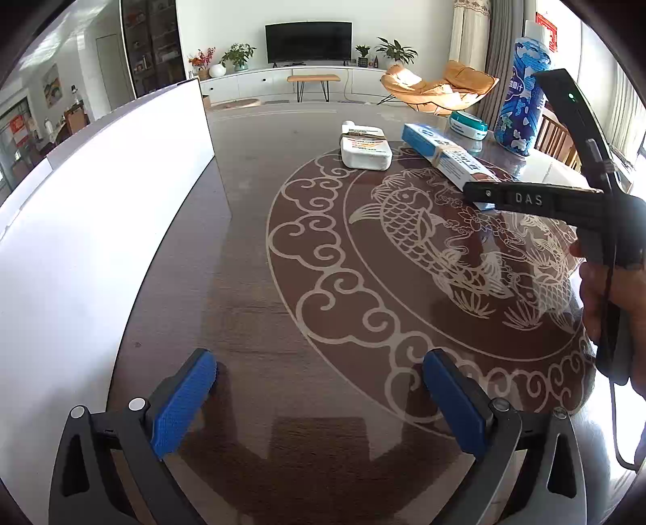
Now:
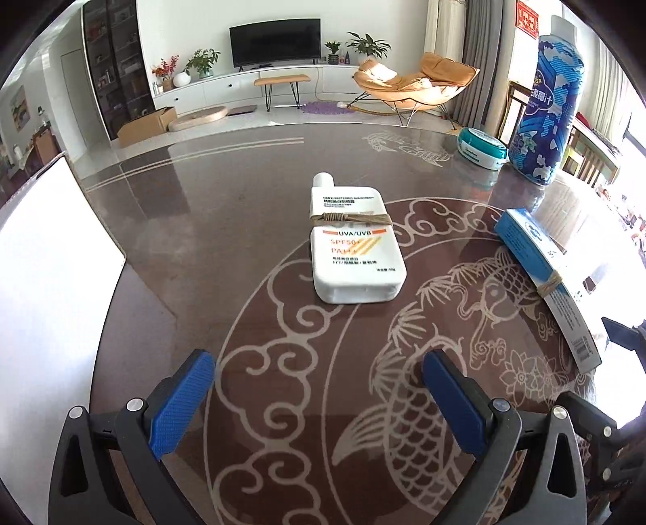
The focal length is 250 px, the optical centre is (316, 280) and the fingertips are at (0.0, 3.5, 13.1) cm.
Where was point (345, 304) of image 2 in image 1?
[358, 169]
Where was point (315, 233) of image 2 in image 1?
[343, 139]
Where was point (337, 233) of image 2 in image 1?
[355, 141]
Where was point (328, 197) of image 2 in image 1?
[351, 129]
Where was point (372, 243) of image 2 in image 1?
[375, 145]
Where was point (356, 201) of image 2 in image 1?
[368, 132]
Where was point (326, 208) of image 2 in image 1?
[350, 131]
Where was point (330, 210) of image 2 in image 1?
[352, 131]
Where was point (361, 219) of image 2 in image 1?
[370, 136]
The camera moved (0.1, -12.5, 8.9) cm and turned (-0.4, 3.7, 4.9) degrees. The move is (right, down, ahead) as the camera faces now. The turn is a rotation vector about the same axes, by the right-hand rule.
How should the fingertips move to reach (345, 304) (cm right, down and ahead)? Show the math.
Same point in image 1: (358, 169)
Lens distortion: too large to triangulate
Estimated depth ≈ 13.6 cm
Right of the camera = (x - centre x) · depth / focal length = (345 - 316) · 13.6 / 250 = 1.6 cm
Down from the camera = (y - centre y) · depth / focal length = (304 - 280) · 13.6 / 250 = 1.3 cm
Offset = (right, down, depth) - fingertips = (1.6, 1.3, 13.6) - (0.0, 3.5, 13.1) = (1.6, -2.2, 0.5) cm
Between the fingers? no
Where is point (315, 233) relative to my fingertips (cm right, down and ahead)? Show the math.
Same point in image 1: (343, 139)
Lens distortion: too large to triangulate
Estimated depth ≈ 14.0 cm
Right of the camera = (x - centre x) · depth / focal length = (315 - 316) · 14.0 / 250 = -0.1 cm
Down from the camera = (y - centre y) · depth / focal length = (233 - 280) · 14.0 / 250 = -2.6 cm
Offset = (right, down, depth) - fingertips = (-0.1, -2.6, 14.0) - (0.0, 3.5, 13.1) = (-0.1, -6.1, 0.9) cm
Between the fingers? no
